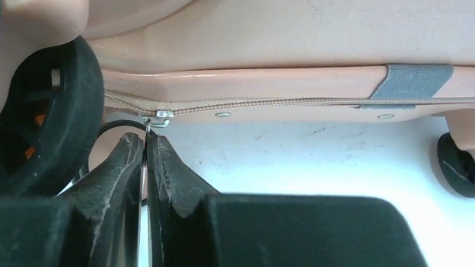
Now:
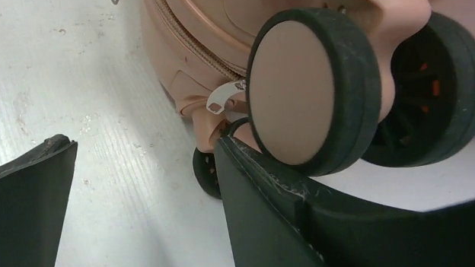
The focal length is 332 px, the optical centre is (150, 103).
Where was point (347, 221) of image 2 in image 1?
on the gripper
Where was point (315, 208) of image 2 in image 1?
on the gripper
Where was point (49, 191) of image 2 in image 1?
on the gripper
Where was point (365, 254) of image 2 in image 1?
on the gripper
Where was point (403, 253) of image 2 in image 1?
on the gripper
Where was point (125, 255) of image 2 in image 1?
out of view
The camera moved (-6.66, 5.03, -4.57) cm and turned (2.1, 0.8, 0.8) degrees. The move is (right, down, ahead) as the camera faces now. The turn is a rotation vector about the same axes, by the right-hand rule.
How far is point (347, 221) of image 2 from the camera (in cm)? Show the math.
Match in image 1: it moves with the camera, so can't triangulate
Estimated depth ≈ 5.4 cm
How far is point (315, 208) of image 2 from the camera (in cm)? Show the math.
Match in image 1: it moves with the camera, so can't triangulate
Estimated depth ≈ 6.8 cm
